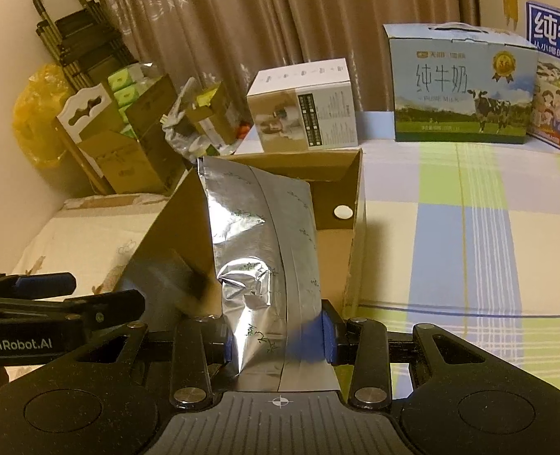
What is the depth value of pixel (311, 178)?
36.3 centimeters.
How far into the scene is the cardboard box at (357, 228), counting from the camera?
27.1 centimeters.
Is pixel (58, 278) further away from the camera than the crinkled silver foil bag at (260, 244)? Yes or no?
Yes.
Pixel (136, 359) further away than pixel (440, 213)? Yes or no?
No.
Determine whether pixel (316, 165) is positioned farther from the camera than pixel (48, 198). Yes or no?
No.
